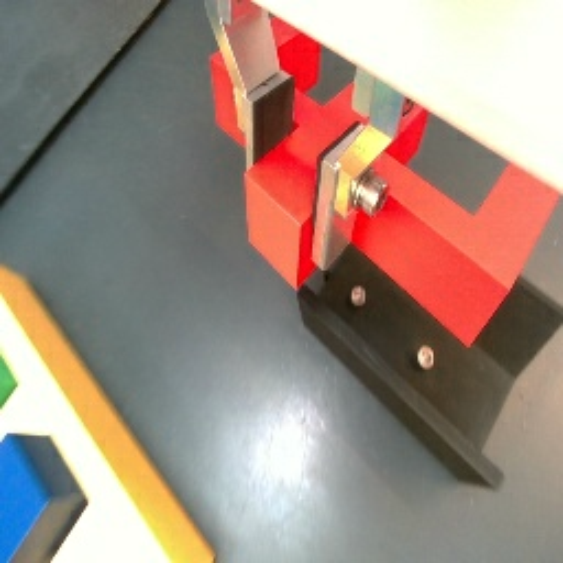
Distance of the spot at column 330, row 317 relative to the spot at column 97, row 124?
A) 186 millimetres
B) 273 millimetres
B)
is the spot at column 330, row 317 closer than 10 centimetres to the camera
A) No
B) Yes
A)
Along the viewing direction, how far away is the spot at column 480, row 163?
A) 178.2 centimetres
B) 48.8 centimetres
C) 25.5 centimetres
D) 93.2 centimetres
C)
